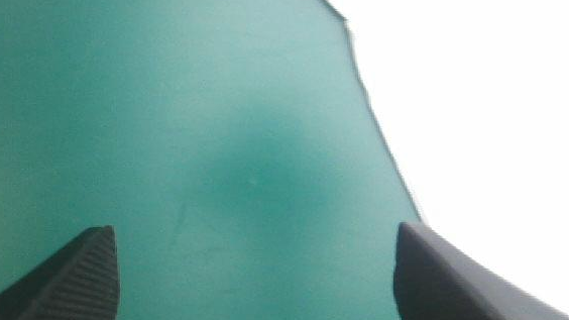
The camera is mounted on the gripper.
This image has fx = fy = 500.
Prompt: If a hook dragged the T-shirt seen at 468,61 horizontally until it reached the nearer side edge of the picture, would it move left or right?
Response: right

Prompt: With sorted(objs, key=lambda o: o.x), would the T-shirt seen at 468,61 appear before or after a detection at the image's centre column?
Response: after

